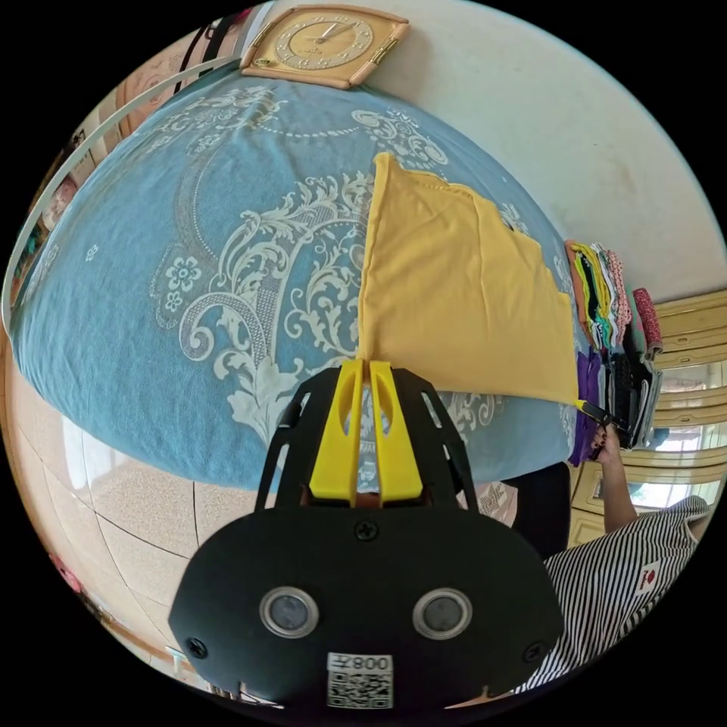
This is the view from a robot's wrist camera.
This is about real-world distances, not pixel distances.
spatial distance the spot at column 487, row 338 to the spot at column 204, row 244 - 59.8 centimeters.
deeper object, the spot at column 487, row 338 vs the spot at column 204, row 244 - The spot at column 487, row 338.
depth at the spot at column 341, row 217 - 35.5 centimeters.
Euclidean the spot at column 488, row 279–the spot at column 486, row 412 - 34.0 centimeters.
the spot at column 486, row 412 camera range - 45.9 centimeters.
